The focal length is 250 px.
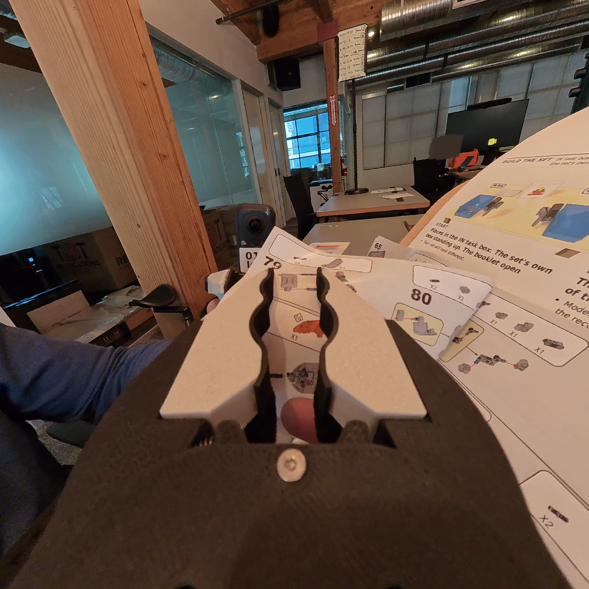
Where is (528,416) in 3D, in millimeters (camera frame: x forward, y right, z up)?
(123, 116, -61)

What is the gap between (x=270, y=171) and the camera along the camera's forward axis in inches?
195.70

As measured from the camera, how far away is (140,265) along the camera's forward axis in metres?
0.722

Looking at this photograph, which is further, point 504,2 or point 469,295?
point 504,2

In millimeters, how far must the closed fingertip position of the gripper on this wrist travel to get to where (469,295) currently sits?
113

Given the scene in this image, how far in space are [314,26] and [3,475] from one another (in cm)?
561.2

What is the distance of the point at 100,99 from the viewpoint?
1.732 feet

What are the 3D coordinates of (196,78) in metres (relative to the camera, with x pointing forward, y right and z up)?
(3.168, -1.260, 2.771)

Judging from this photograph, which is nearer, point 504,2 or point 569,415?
point 569,415

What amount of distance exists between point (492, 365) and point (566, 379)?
3.0 centimetres

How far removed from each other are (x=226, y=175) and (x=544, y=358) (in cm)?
429.6

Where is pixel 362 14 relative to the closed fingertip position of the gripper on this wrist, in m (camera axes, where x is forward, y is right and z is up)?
(3.504, 1.009, 4.127)

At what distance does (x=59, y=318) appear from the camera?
2.213 meters

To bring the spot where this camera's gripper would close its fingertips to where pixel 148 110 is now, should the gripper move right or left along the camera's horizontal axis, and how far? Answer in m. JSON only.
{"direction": "left", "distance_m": 0.353}

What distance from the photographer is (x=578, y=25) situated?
12.957 ft

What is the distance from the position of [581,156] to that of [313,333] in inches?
9.13

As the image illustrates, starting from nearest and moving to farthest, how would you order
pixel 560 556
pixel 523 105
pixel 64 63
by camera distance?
pixel 560 556 → pixel 64 63 → pixel 523 105

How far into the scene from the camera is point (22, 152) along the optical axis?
1477 mm

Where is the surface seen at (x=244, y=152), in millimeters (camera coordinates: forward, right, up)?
(4173, -852, 2396)

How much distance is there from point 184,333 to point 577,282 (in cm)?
20.3

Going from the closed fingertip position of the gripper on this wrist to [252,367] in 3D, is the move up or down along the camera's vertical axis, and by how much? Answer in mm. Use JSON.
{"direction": "down", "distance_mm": 37}

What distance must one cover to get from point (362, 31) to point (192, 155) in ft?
7.211

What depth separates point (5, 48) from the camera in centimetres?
229.0

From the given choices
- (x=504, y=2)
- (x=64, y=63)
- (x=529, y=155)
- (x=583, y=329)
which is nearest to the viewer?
(x=583, y=329)

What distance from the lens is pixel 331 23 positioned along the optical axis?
372.9 centimetres

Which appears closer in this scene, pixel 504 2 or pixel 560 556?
pixel 560 556

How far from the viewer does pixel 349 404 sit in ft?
0.222
